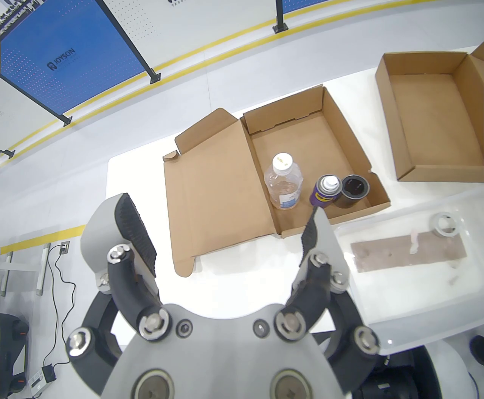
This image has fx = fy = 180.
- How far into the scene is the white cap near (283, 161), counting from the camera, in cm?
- Around 27.4 cm.
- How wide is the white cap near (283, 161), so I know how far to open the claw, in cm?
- Around 3.0 cm across.
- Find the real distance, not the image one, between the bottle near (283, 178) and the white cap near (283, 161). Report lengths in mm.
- Estimated: 32 mm.
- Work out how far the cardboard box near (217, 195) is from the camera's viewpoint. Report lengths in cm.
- Maybe 44.9 cm.
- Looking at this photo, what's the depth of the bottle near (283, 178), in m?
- Around 0.296 m.
